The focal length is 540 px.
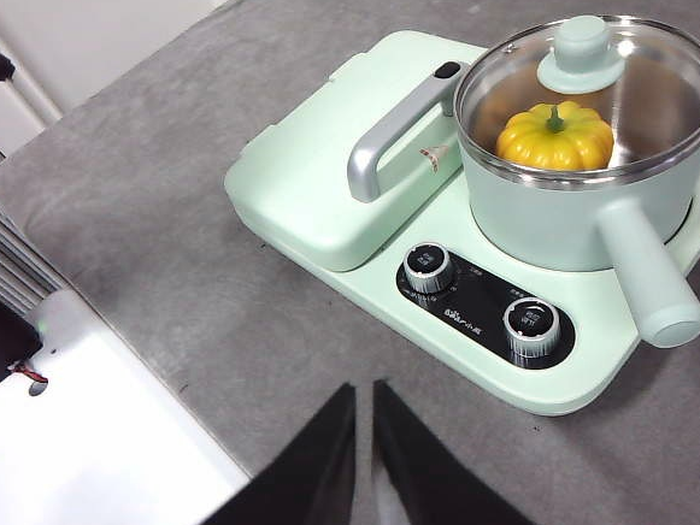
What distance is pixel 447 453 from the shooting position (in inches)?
3.39

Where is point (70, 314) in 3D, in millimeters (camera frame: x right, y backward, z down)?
(-283, -558, 53)

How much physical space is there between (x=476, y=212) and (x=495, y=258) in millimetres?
38

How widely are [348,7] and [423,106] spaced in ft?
1.534

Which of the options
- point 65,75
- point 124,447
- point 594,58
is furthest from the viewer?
point 65,75

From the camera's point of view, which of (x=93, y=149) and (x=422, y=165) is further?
(x=93, y=149)

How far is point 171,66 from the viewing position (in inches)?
32.80

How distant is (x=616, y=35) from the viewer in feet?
1.180

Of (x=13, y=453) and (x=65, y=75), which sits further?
(x=65, y=75)

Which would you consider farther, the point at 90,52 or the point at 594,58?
the point at 90,52

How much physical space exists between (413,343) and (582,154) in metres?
0.185

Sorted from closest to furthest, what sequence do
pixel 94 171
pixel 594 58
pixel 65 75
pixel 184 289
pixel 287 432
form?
pixel 594 58, pixel 287 432, pixel 184 289, pixel 94 171, pixel 65 75

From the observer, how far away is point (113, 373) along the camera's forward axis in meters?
0.495

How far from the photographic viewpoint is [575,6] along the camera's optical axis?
2.136 ft

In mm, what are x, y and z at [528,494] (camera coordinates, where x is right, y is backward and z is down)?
(112, -340, 146)

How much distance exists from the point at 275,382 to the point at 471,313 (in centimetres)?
17.4

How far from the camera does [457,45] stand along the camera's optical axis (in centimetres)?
50.3

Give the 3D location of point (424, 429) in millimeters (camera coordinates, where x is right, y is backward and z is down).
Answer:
(13, -95, 29)

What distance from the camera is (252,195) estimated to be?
1.504 feet

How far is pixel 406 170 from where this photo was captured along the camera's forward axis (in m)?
0.424

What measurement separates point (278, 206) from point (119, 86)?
1.772ft

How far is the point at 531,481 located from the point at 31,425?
16.48 inches

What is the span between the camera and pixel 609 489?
0.329m
